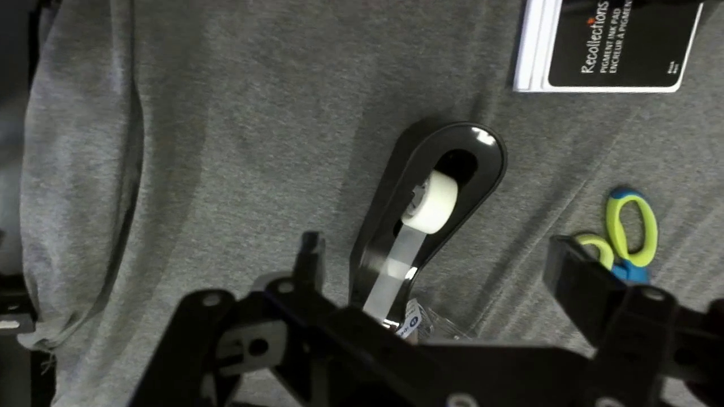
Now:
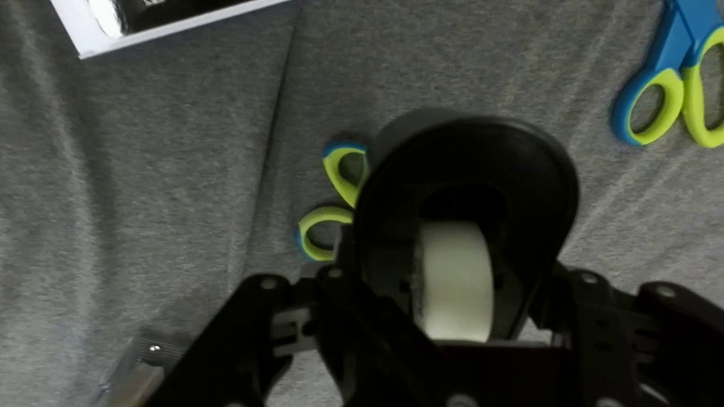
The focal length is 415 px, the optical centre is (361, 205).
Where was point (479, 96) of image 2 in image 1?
[718, 185]
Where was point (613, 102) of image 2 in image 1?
out of view
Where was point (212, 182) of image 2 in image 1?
[530, 194]
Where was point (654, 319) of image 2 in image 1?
on the gripper
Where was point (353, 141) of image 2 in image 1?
[636, 192]
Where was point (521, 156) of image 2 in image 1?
moved
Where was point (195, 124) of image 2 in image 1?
[544, 152]
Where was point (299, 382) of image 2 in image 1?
hidden
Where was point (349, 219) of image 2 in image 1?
[610, 246]
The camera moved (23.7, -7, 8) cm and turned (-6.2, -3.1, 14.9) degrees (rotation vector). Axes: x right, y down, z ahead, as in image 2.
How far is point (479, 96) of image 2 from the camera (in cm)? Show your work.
In image 1: (718, 185)
Lens distortion: small
Without the rotation = (718, 185) rotated by (6.2, 3.1, -14.9) degrees = (743, 36)
Parallax in x = 743 - 479 = 264 px
Pixels from centre = 743 - 361 = 382 px
Depth = (focal length × move right - pixels from centre × move ahead) / parallax = (415 × 23.7 - 382 × 8) / 264 = (9835.5 - 3056) / 264 = 6779.5 / 264 = 25.7 cm
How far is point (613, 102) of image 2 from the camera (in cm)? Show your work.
In image 1: out of view, so can't triangulate
Depth by eye ≈ 27.9 cm
